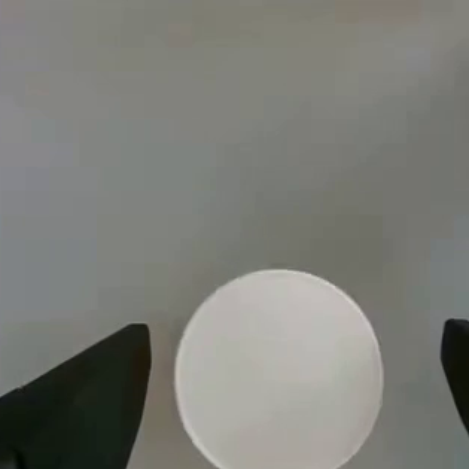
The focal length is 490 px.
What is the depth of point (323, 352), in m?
0.101
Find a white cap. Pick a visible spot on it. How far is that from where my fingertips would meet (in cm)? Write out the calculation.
Where the fingertips would meet: pixel (308, 347), depth: about 10.9 cm
White cap: pixel (279, 377), depth: about 9.8 cm
Ahead = object depth - fingertip depth = 9.8 - 10.9 = -1.1 cm
Right of the fingertips: about -0.7 cm
Down from the fingertips: about 0.4 cm
Straight-line distance = sqrt(ahead^2 + right^2 + down^2) = sqrt((-1.1)^2 + (-0.7)^2 + 0.4^2) = 1.4 cm
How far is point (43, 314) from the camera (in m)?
0.157
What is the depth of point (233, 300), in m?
0.100
